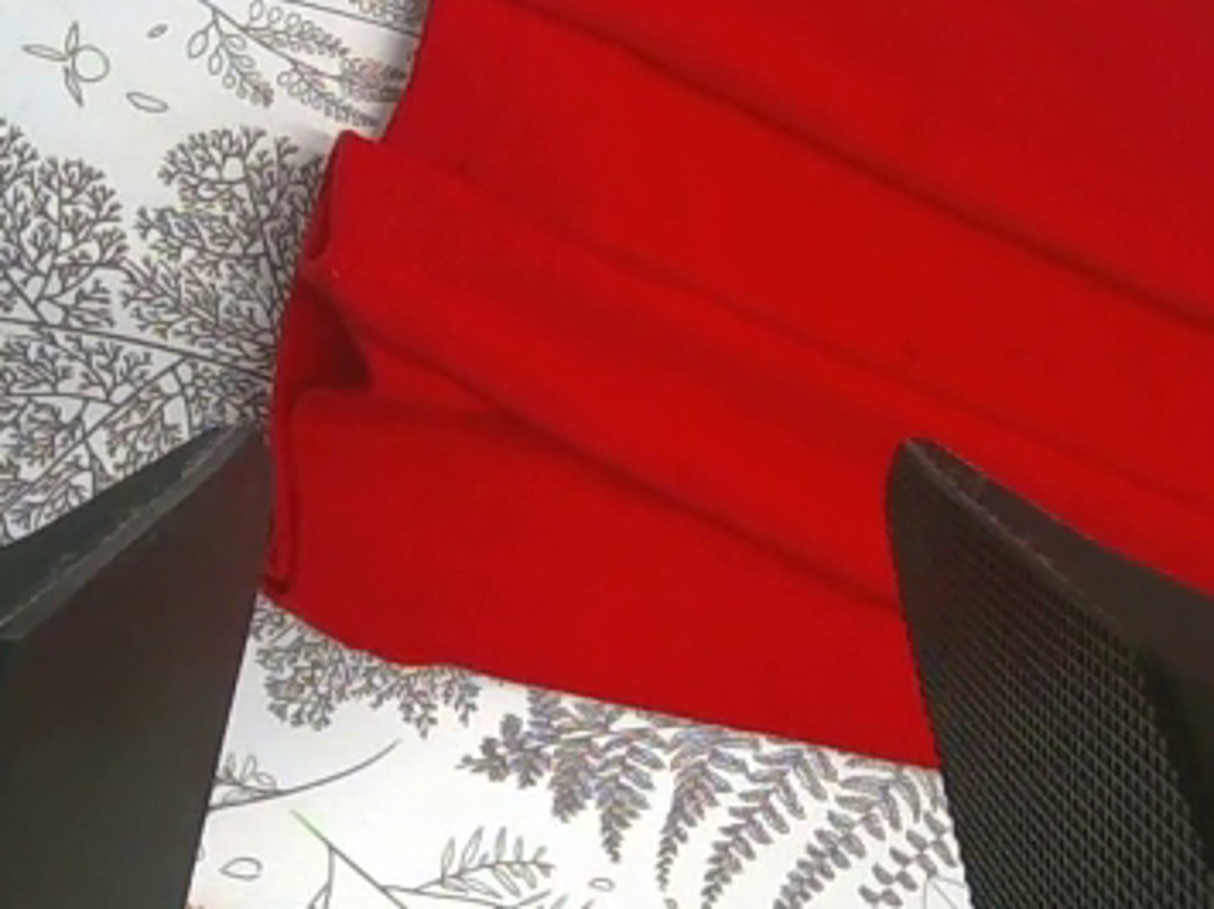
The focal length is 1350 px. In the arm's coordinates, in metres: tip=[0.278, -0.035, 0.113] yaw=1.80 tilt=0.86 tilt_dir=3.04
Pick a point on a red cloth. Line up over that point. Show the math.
Red cloth: pixel (948, 158)
Where the gripper would land: (407, 382)
Offset right in the image ≈ 0.113 m
Offset up in the image ≈ 0.038 m
Image right, in the arm's axes = (cos(yaw), sin(yaw)) = (cos(1.80), sin(1.80)) = (-0.227, 0.974)
Image up, in the arm's axes = (-sin(yaw), cos(yaw)) = (-0.974, -0.227)
Move = offset right × image right + offset up × image up = 0.113 × (-0.227, 0.974) + 0.038 × (-0.974, -0.227) = (-0.063, 0.101) m
Target = tip + move = (0.278, -0.035) + (-0.063, 0.101) = (0.215, 0.066) m
Length of the move = √((-0.063)² + 0.101²) = 0.119 m
Already lined up (within 0.02 m)? 0.119 ≥ 0.02, so no
